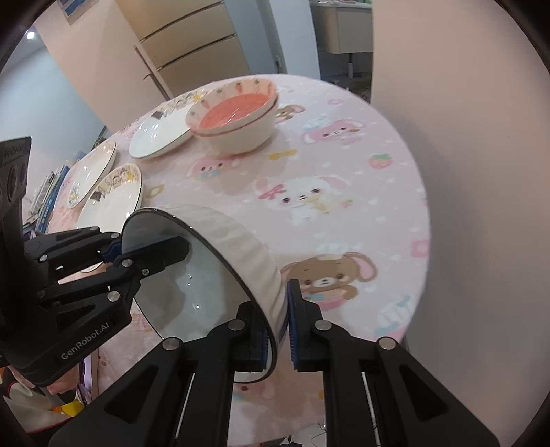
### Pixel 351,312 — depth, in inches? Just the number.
6.6

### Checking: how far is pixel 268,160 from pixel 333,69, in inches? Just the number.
79.0

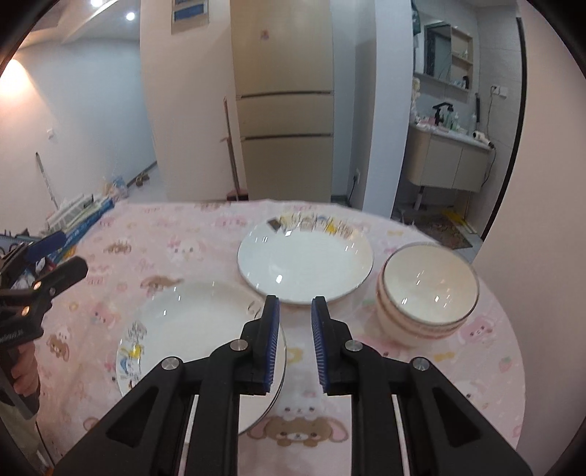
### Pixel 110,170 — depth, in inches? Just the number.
86.7

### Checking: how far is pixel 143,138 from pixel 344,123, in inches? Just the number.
122.1

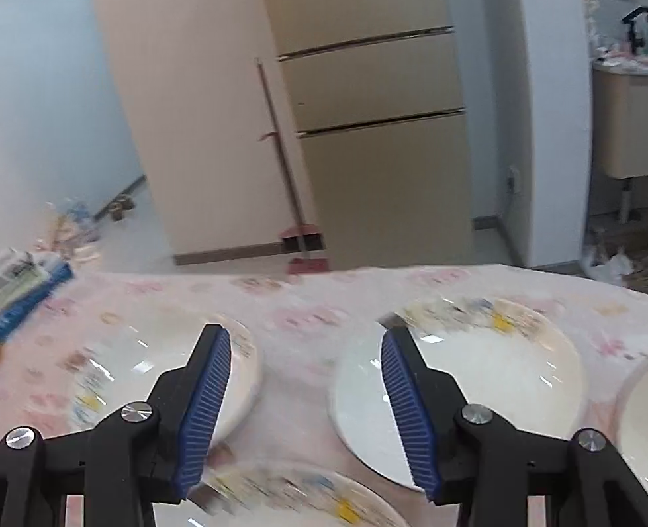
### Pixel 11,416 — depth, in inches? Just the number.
14.0

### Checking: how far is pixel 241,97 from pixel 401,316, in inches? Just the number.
59.8

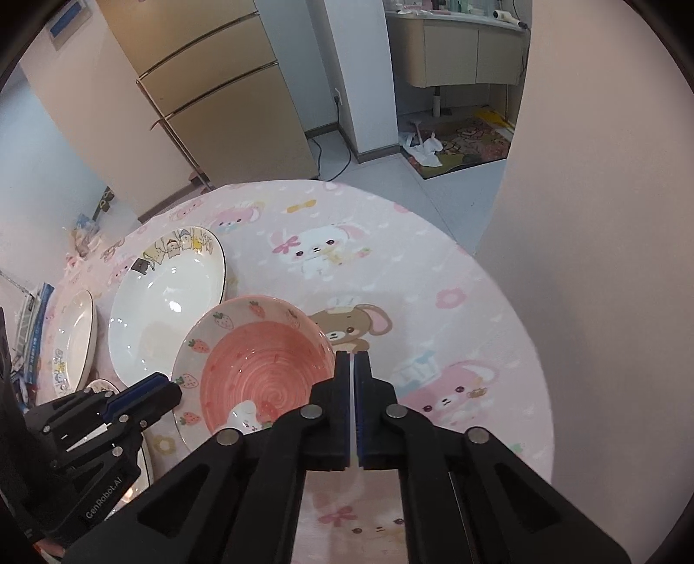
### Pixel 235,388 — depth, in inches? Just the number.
6.9

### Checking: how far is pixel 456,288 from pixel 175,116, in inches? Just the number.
48.1

